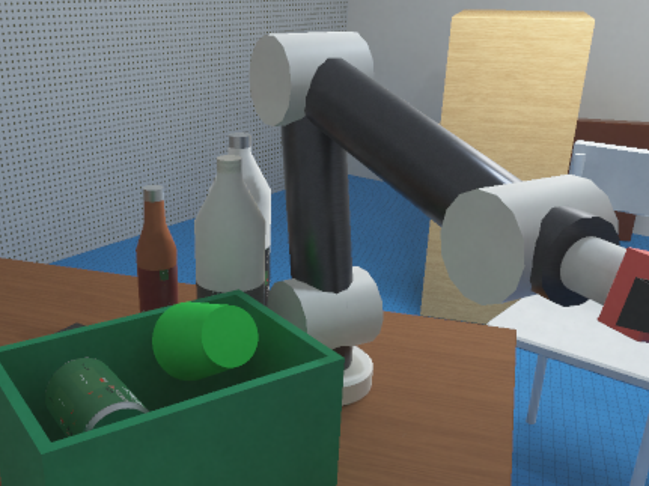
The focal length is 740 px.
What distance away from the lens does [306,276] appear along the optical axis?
36.37 inches

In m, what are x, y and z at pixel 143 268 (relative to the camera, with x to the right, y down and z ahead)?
(-0.264, 0.037, 1.060)

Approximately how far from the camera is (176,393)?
84.2 cm

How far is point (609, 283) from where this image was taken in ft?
1.925

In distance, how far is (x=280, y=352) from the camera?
79.4 centimetres

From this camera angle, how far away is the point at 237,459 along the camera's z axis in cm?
67.3

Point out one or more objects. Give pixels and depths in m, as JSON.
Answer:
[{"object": "bottle", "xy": [155, 255], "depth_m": 1.050}, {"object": "cup", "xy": [204, 339], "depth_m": 0.707}]

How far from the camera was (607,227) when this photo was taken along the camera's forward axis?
64.4 centimetres

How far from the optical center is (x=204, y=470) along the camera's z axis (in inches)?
25.67

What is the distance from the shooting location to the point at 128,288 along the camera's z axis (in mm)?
1279
